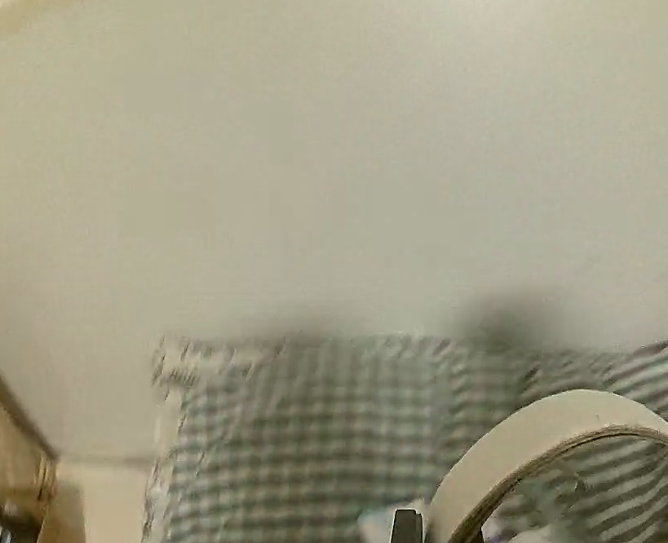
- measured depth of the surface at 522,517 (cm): 34.7
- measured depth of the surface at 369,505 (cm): 35.9
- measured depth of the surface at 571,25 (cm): 33.4
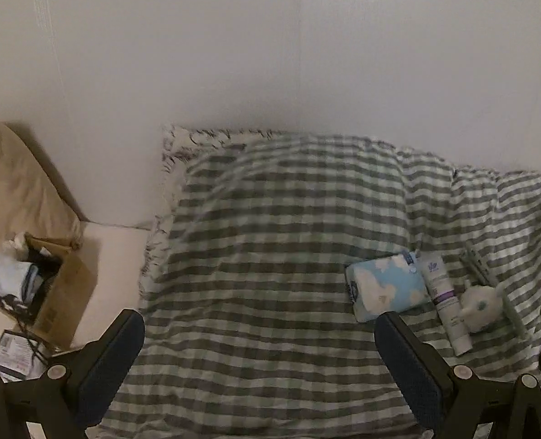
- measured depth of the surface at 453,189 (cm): 29.1
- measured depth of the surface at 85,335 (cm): 34.5
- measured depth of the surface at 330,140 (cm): 30.0
